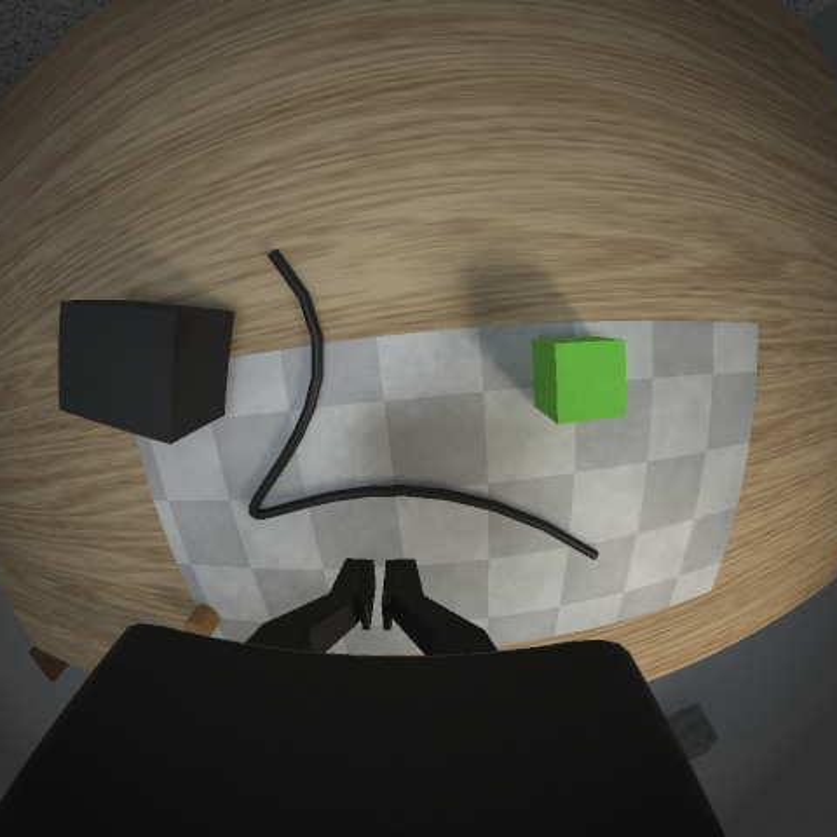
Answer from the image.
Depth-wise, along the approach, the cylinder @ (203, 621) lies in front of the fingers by 9.9 centimetres.
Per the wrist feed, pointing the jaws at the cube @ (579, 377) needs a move up.
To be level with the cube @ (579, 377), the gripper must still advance 7.5 centimetres.
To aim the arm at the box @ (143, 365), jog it 11.5 centimetres to the left and 5.6 centimetres up.
